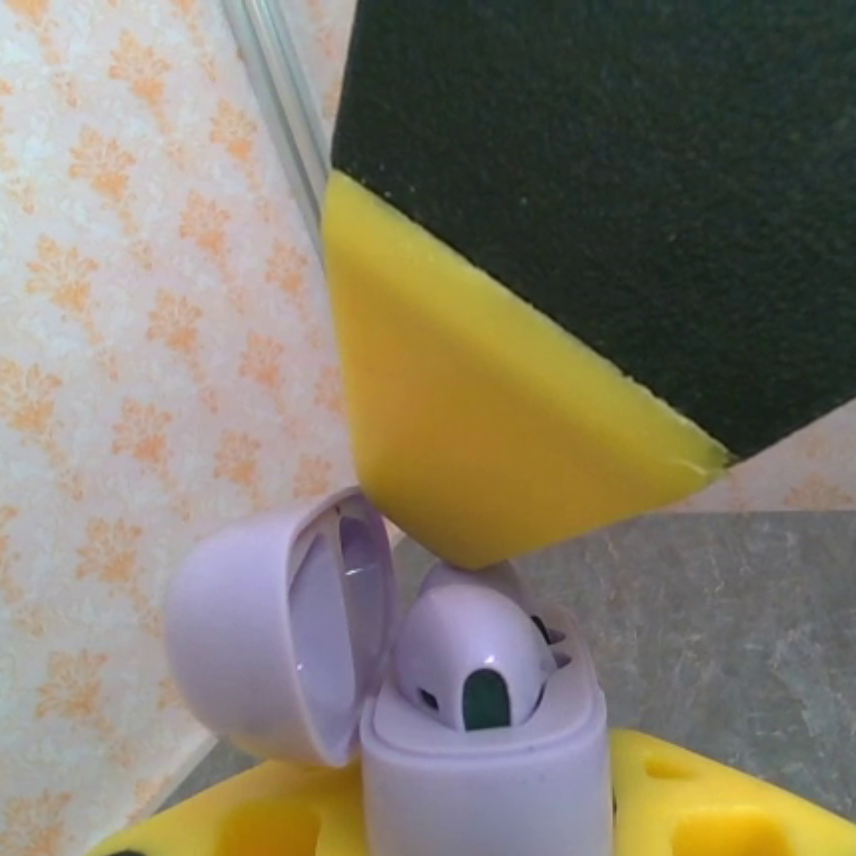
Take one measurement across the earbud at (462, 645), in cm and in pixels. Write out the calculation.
True size ≈ 1.3 cm
Edges: (407, 613), (541, 692)
Apparent size = √((541 - 407)² + (692 - 613)²) = 156 px
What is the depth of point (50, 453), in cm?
53.9
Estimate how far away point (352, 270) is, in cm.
5.8
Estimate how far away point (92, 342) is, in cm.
56.9
